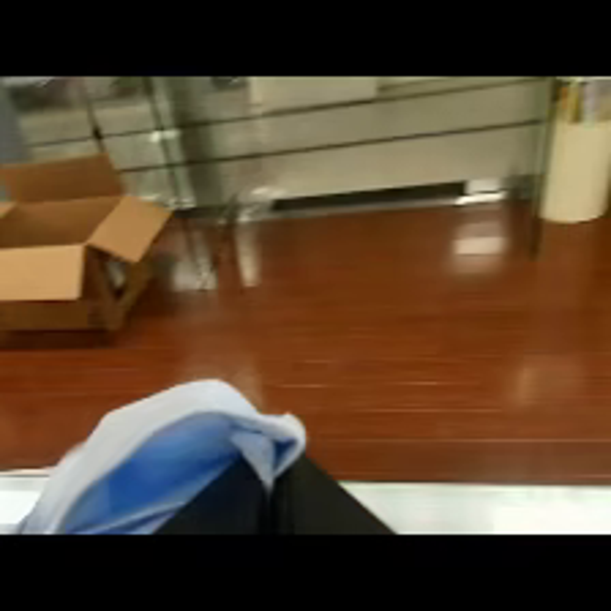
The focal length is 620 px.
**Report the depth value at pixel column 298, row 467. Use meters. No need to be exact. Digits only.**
0.17

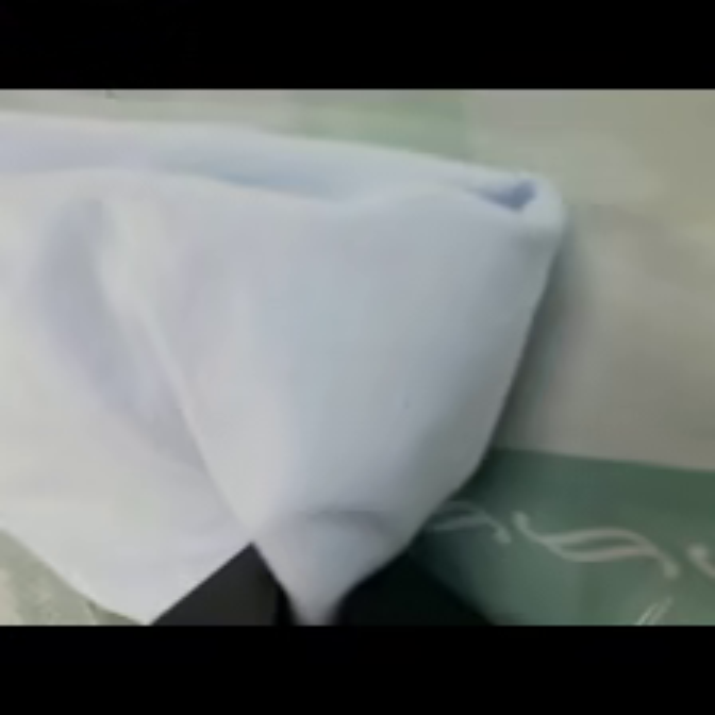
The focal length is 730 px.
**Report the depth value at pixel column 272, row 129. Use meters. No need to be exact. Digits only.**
0.17

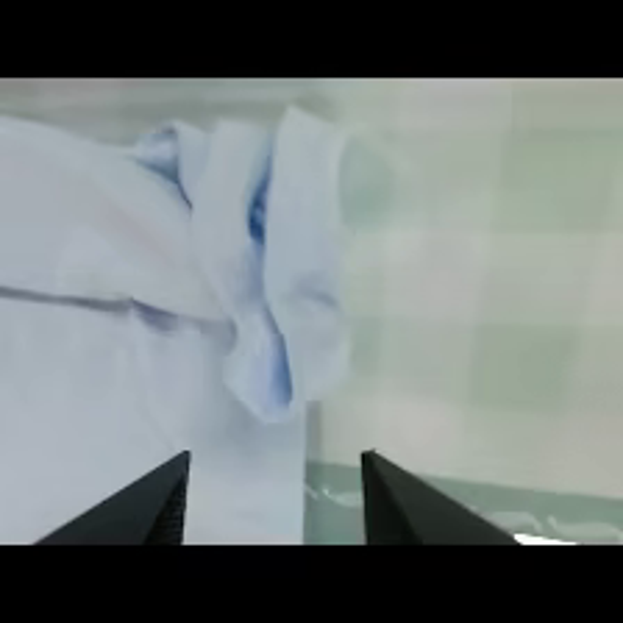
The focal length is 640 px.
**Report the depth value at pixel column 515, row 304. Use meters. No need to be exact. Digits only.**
0.26

